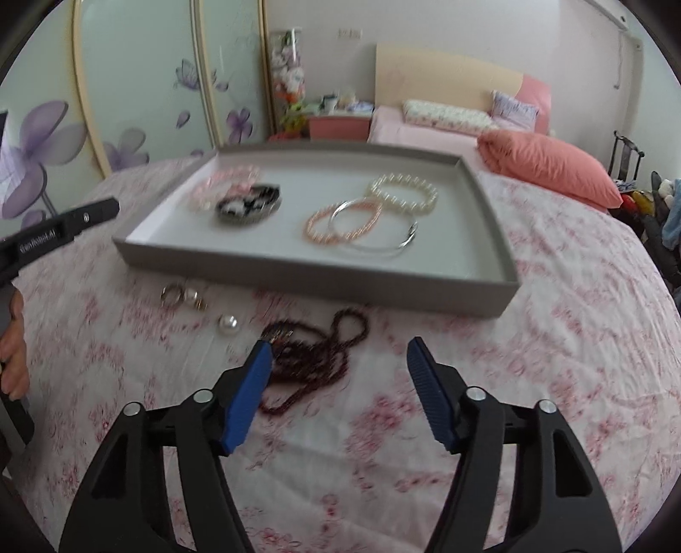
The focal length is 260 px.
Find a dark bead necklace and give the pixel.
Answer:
(306, 362)

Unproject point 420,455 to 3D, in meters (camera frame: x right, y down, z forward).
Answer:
(0.039, 0.088, 0.102)

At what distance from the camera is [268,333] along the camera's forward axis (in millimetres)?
151

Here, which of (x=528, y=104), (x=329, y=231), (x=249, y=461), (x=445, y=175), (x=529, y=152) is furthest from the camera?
(x=528, y=104)

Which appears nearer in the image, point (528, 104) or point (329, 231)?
point (329, 231)

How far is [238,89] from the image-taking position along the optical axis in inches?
53.80

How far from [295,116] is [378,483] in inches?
84.41

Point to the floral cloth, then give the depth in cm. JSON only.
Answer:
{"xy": [553, 340], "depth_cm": 13.8}

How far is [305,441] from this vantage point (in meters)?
0.110

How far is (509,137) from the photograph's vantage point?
0.844 m

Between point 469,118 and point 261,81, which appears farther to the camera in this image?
point 261,81

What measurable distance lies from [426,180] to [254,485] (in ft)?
1.028

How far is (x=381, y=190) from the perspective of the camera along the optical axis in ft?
0.852

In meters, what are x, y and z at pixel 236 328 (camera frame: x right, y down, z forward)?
(-0.066, 0.033, 0.155)

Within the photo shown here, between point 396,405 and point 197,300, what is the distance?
0.144 m

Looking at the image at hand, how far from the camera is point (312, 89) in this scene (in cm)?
175.4

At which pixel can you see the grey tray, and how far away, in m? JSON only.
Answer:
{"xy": [298, 277], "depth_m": 0.155}

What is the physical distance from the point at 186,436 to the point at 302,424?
0.074 m

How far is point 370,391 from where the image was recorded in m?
0.128

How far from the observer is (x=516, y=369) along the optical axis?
0.129 m
